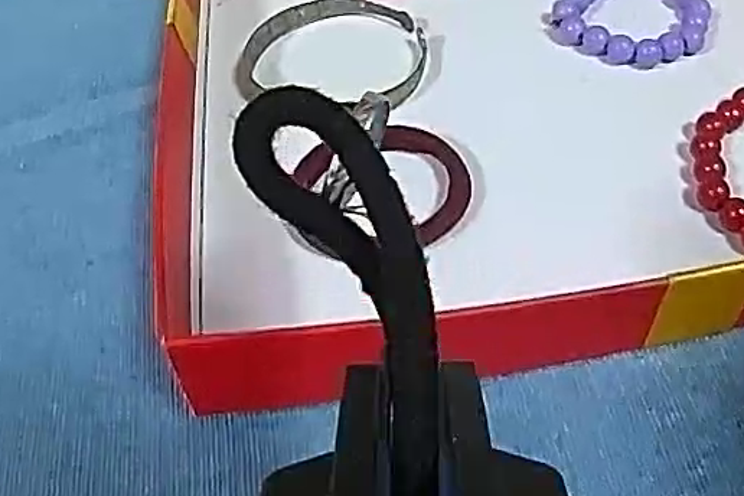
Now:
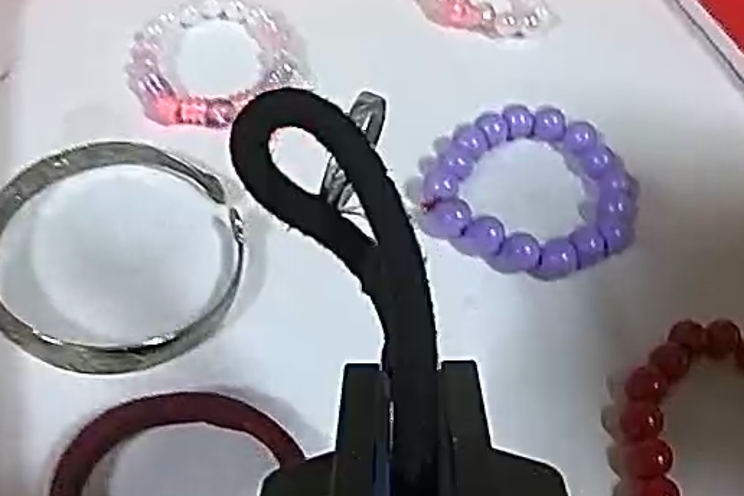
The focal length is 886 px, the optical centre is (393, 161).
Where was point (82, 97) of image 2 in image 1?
out of view
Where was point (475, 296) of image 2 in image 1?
[586, 76]
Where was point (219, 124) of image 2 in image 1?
out of view
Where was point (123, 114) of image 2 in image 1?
out of view
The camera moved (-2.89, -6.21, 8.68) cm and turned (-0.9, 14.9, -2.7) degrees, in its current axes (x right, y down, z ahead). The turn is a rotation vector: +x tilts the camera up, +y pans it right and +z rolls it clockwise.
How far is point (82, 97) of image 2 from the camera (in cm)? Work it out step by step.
Same point in image 1: out of view, so can't triangulate
Depth by eye ~ 23.1 cm
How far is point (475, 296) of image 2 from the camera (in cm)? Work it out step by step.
Same point in image 1: (586, 76)
Lens distortion: small
Corrected for the turn = (586, 76) rotated by (0.9, -14.9, 2.7) degrees = (357, 68)
Parallax in y = 68 - 296 = -228 px
Pixels from centre = 68 - 161 = -93 px
Depth = (focal length * move down - pixels from centre * move ahead) / parallax = (886 * (-6.21) - (-93) * 8.68) / (-228) = (-5502.06 - (-807.24)) / (-228) = -4694.82 / (-228) = 20.6 cm
